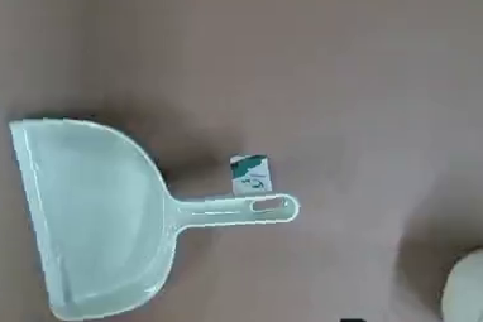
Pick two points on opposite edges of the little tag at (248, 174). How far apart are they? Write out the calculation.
True size ≈ 4.3 cm
Endpoints: (232, 176), (270, 172)
Apparent size = √((270 - 232)² + (176 - 172)²) = 38 px
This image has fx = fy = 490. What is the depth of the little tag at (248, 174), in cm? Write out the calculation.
Distance from the camera = focal length · true size / apparent size = 490 · 4.3 / 38 = 55.4 cm
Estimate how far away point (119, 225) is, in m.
0.56
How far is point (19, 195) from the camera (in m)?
0.55
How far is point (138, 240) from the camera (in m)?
0.57
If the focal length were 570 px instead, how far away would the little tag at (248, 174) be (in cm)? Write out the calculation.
Distance from the camera = focal length · true size / apparent size = 570 · 4.3 / 38 = 64.5 cm
